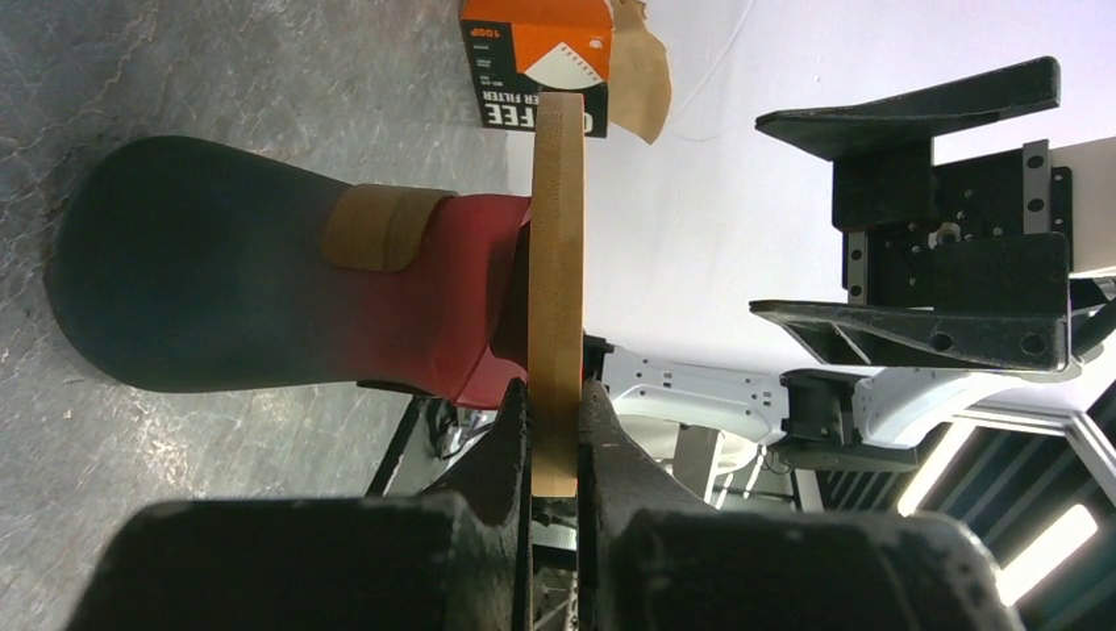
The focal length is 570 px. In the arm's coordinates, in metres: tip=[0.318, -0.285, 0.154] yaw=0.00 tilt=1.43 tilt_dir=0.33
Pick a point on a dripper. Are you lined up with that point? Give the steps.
Dripper: at (328, 301)
Spot straight below the gripper: (73, 343)
Error right in the image ≈ 0.016 m
Error up in the image ≈ 0.011 m
Image right, in the arm's axes = (cos(yaw), sin(yaw)) = (cos(0.00), sin(0.00)) = (1.000, 0.000)
Image up, in the arm's axes = (-sin(yaw), cos(yaw)) = (0.000, 1.000)
Move = error right × image right + error up × image up = 0.016 × (1.000, 0.000) + 0.011 × (0.000, 1.000) = (0.016, 0.011) m
Target = tip + move = (0.318, -0.285) + (0.016, 0.011) = (0.334, -0.274) m
Distance to move = √(0.016² + 0.011²) = 0.019 m
Lined up (within 0.02 m)? 0.019 < 0.02, so yes
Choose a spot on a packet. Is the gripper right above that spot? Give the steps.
Packet: at (534, 65)
Spot straight below the gripper: (73, 343)
Error right in the image ≈ 0.431 m
Error up in the image ≈ 0.019 m
Image right, in the arm's axes = (cos(yaw), sin(yaw)) = (cos(0.00), sin(0.00)) = (1.000, 0.000)
Image up, in the arm's axes = (-sin(yaw), cos(yaw)) = (0.000, 1.000)
Move = error right × image right + error up × image up = 0.431 × (1.000, 0.000) + 0.019 × (0.000, 1.000) = (0.431, 0.019) m
Target = tip + move = (0.318, -0.285) + (0.431, 0.019) = (0.749, -0.266) m
Distance to move = √(0.431² + 0.019²) = 0.431 m
Lined up (within 0.02 m)? 0.431 ≥ 0.02, so no
